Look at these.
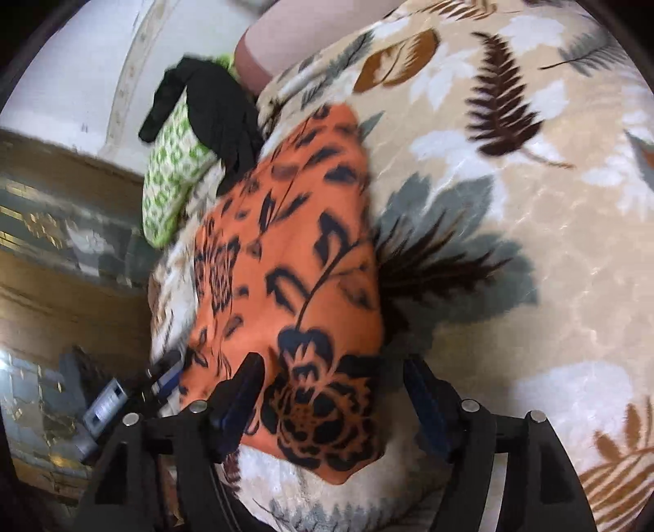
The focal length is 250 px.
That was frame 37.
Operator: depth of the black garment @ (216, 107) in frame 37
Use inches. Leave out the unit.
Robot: 14.7
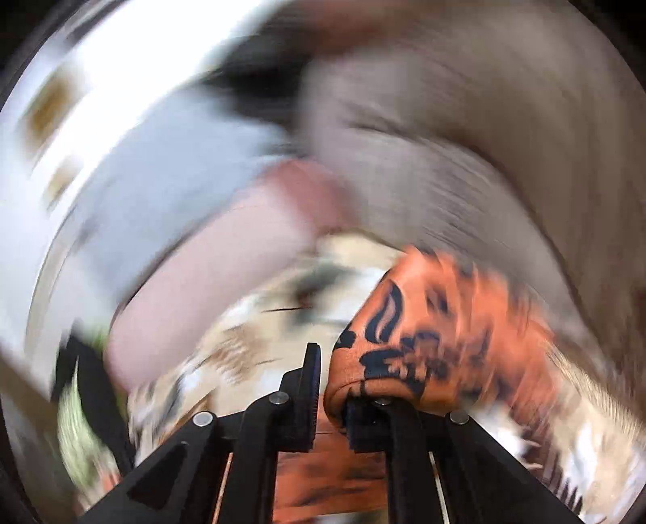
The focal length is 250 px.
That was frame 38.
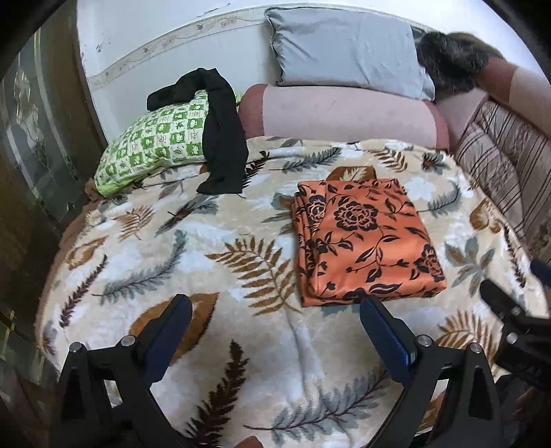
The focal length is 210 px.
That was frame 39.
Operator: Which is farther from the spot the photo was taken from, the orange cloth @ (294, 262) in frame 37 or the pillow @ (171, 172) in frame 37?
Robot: pillow
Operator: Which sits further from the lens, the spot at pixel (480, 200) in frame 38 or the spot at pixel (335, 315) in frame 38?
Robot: spot at pixel (335, 315) in frame 38
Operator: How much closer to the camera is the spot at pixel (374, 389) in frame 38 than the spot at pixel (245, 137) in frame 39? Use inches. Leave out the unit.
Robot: 21.9
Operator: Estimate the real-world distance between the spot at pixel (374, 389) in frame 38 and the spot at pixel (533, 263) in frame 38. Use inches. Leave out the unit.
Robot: 8.9
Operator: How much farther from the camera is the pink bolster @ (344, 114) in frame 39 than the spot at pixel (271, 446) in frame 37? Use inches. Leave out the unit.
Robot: 17.8
